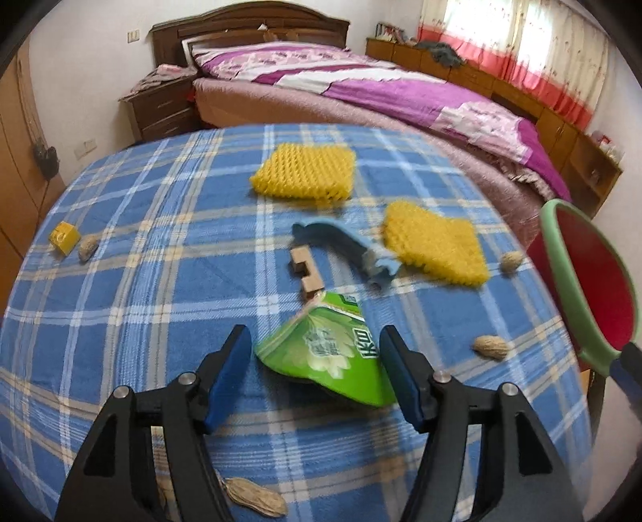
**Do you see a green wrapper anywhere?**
Yep.

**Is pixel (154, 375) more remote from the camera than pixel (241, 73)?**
Nope.

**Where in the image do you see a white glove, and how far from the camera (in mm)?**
I don't see any white glove in this image.

